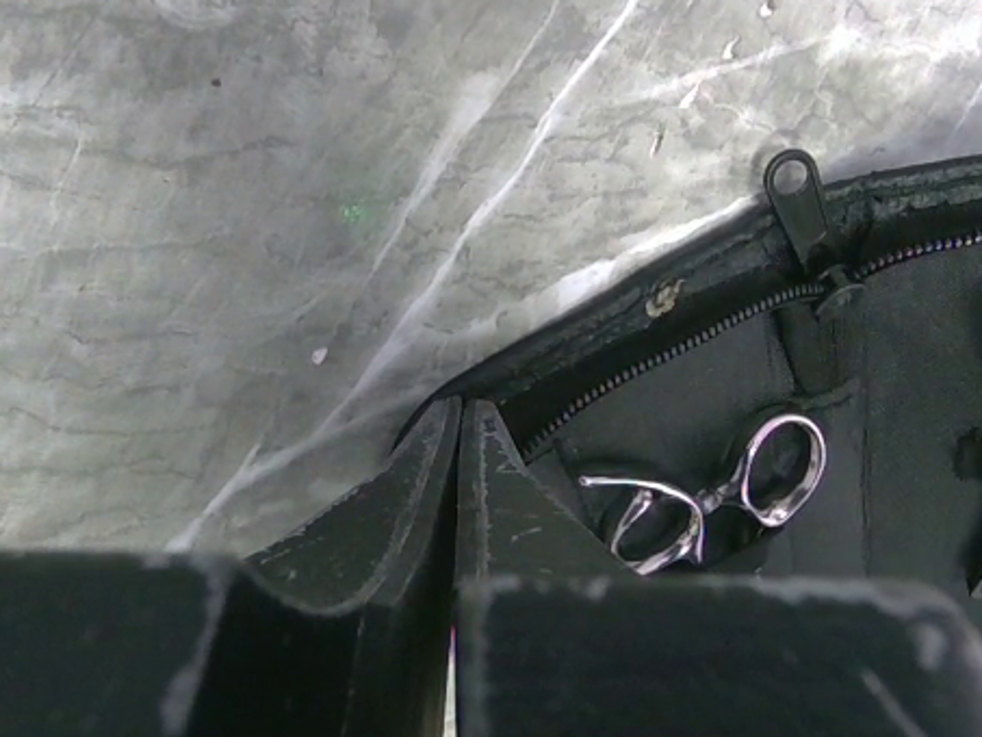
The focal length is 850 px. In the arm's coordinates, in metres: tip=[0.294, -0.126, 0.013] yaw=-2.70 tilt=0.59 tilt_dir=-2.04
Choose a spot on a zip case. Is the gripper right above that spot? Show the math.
Zip case: at (978, 321)
Going straight down, the gripper lands at: (447, 397)
Error right in the picture ~ 0.123 m
Error up in the picture ~ -0.006 m (as if seen from straight overhead; perspective puts the point's pixel above the landing spot)
Picture right, in the arm's axes = (cos(yaw), sin(yaw)) = (cos(-2.70), sin(-2.70)) = (-0.904, -0.427)
Picture up, in the arm's axes = (-sin(yaw), cos(yaw)) = (0.427, -0.904)
Move = error right * picture right + error up * picture up = 0.123 * (-0.904, -0.427) + (-0.006) * (0.427, -0.904) = (-0.114, -0.047) m
New position = tip + move = (0.294, -0.126) + (-0.114, -0.047) = (0.180, -0.173) m
Length of the move = sqrt((-0.114)**2 + (-0.047)**2) = 0.123 m
Lined up (within 0.02 m)? 0.123 >= 0.02, so no
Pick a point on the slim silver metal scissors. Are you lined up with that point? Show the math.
Slim silver metal scissors: at (738, 493)
Going straight down, the gripper lands at: (447, 397)
Error right in the picture ~ 0.065 m
Error up in the picture ~ -0.040 m
Picture right, in the arm's axes = (cos(yaw), sin(yaw)) = (cos(-2.70), sin(-2.70)) = (-0.904, -0.427)
Picture up, in the arm's axes = (-sin(yaw), cos(yaw)) = (0.427, -0.904)
Move = error right * picture right + error up * picture up = 0.065 * (-0.904, -0.427) + (-0.040) * (0.427, -0.904) = (-0.076, 0.008) m
New position = tip + move = (0.294, -0.126) + (-0.076, 0.008) = (0.218, -0.118) m
Length of the move = sqrt((-0.076)**2 + 0.008**2) = 0.076 m
Lined up (within 0.02 m)? 0.076 >= 0.02, so no
